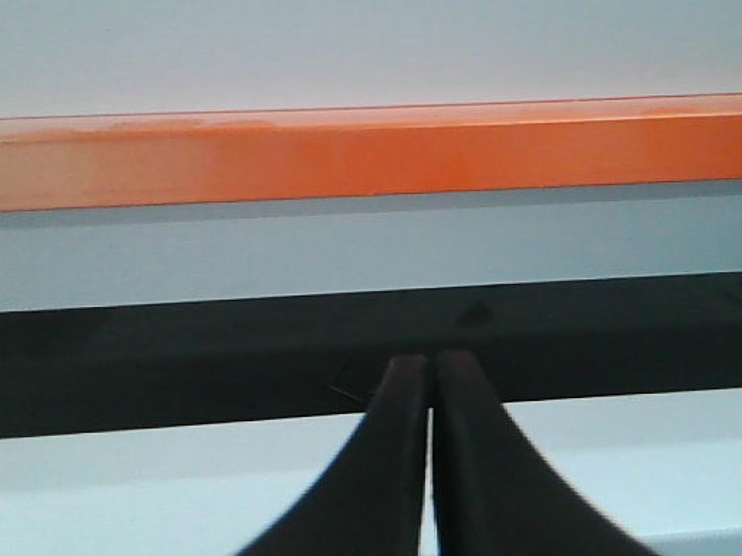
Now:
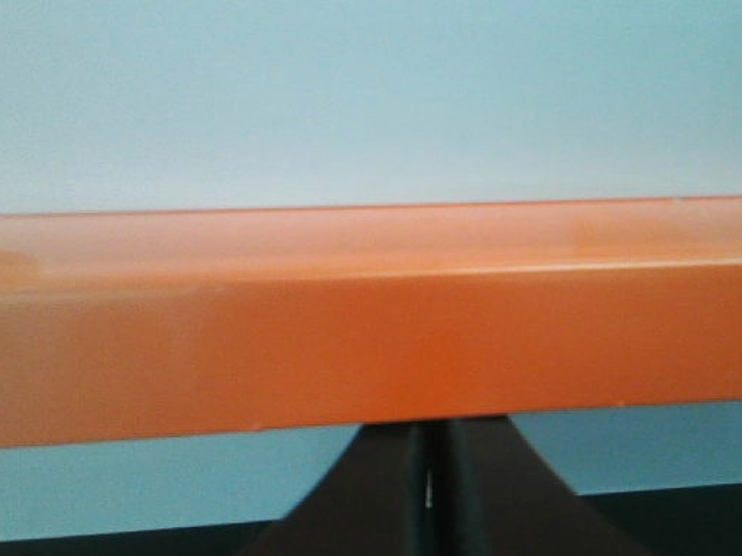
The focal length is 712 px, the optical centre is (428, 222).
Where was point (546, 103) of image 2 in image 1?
[516, 20]
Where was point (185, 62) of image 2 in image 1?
[340, 2]
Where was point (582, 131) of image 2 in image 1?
[536, 35]
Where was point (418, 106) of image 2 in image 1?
[452, 23]
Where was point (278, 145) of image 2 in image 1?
[382, 45]
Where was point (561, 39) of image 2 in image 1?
out of view
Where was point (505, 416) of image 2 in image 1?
on the gripper
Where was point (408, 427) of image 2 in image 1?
on the gripper
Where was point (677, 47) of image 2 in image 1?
out of view
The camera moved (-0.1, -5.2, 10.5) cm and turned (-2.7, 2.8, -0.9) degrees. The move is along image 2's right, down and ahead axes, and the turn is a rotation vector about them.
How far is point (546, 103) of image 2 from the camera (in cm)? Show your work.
In image 1: (516, 20)
Lens distortion: small
Without the rotation = (516, 20) rotated by (2.7, -2.8, 0.9) degrees = (485, -15)
Disparity in y = -15 − 103 = -118 px
Pixels from centre = -15 − 222 = -237 px
Depth = (focal length × move down − pixels from centre × move ahead) / disparity = (712 × (-5.2) − (-237) × 10.5) / (-118) = (-3702.4 − (-2488.5)) / (-118) = -1213.9 / (-118) = 10.3 cm
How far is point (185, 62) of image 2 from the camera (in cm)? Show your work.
In image 1: (340, 2)
Lens distortion: small
Without the rotation = (340, 2) rotated by (2.7, -2.8, 0.9) degrees = (307, -39)
Disparity in x = 307 − 185 = 122 px
Pixels from centre = 307 − 428 = -121 px
Depth = (focal length × move right − pixels from centre × move ahead) / disparity = (712 × (-0.1) − (-121) × 10.5) / 122 = (-71.2 − (-1270.5)) / 122 = 1199.3 / 122 = 9.8 cm
